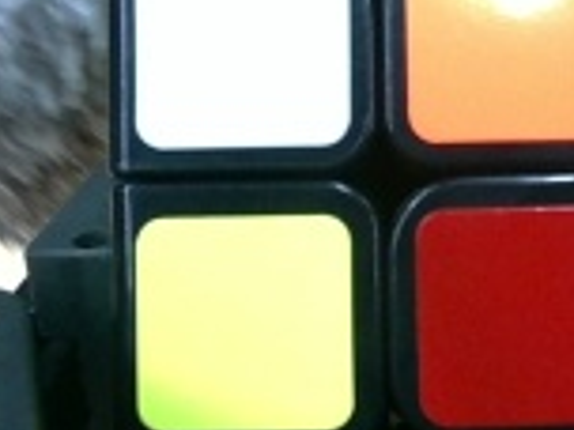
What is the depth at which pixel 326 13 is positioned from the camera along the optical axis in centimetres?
7.0

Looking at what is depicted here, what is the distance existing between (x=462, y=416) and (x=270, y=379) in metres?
0.017

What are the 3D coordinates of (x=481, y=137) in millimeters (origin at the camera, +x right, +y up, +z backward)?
(17, 7, -70)

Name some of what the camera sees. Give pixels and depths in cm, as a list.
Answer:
- cube (519,277): 6.9 cm

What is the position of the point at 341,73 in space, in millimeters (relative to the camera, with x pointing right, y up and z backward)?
(5, 12, -71)

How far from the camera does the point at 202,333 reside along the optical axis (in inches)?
2.91

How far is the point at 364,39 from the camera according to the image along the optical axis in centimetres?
7.0

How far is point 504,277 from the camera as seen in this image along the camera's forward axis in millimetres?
69

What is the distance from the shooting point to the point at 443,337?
71 mm

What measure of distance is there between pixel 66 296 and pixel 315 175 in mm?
27

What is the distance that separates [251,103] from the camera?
0.072m

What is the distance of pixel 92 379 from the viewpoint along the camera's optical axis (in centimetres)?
8.3

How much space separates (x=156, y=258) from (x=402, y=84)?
0.026 meters

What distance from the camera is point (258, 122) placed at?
0.072 metres
